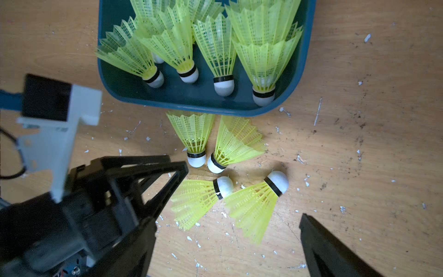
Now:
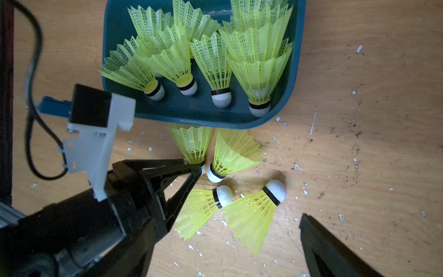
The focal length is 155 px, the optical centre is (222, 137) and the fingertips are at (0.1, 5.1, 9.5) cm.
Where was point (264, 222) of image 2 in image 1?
[265, 213]
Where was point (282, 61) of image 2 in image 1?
[292, 45]
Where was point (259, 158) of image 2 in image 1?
[262, 149]
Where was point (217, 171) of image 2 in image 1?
[218, 161]
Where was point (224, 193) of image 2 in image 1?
[225, 183]
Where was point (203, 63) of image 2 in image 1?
[206, 48]
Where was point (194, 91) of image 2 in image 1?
[195, 79]
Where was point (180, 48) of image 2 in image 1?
[182, 30]
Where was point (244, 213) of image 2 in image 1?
[245, 204]
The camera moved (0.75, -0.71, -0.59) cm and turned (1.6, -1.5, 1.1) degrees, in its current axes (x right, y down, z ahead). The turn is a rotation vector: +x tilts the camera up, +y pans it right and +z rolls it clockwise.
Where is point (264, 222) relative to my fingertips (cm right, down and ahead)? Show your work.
In image 1: (265, 213)
Lens distortion: small
Corrected for the turn = (265, 213) rotated by (-1.6, 1.5, -1.1) degrees = (272, 218)
Shift in x = 272 - 264 = 8 px, too small to triangulate
Depth ≈ 18.2 cm
Right of the camera ≈ 4.9 cm
Down from the camera ≈ 9.3 cm
From the fingertips = (right, down, depth) - fingertips = (4.9, 9.3, 18.2) - (0.1, 5.1, 9.5) = (4.8, 4.2, 8.7) cm
Between the fingers? no
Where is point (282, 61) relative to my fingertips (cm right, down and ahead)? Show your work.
In image 1: (292, 45)
Lens distortion: small, but non-square pixels can throw off triangulation
Depth ≈ 13.7 cm
Right of the camera ≈ 5.3 cm
Down from the camera ≈ -6.2 cm
From the fingertips = (right, down, depth) - fingertips = (5.3, -6.2, 13.7) - (0.1, 5.1, 9.5) = (5.2, -11.3, 4.2) cm
Between the fingers? no
